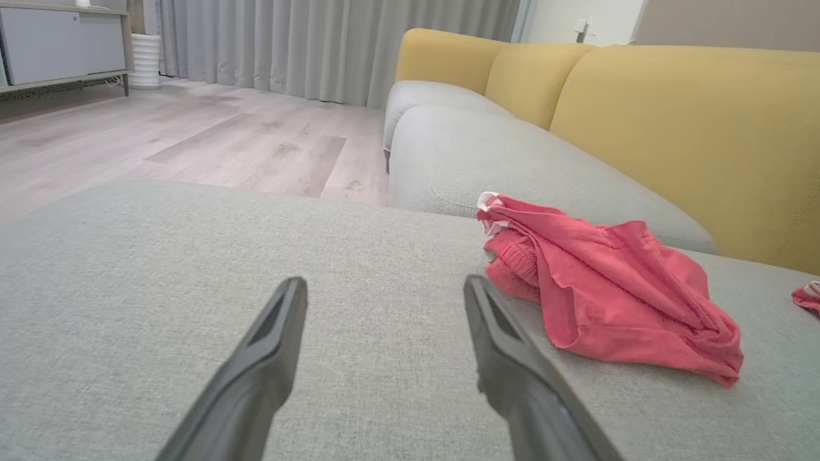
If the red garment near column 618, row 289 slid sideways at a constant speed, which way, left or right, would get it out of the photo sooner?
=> right
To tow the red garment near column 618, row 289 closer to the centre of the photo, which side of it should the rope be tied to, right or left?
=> left
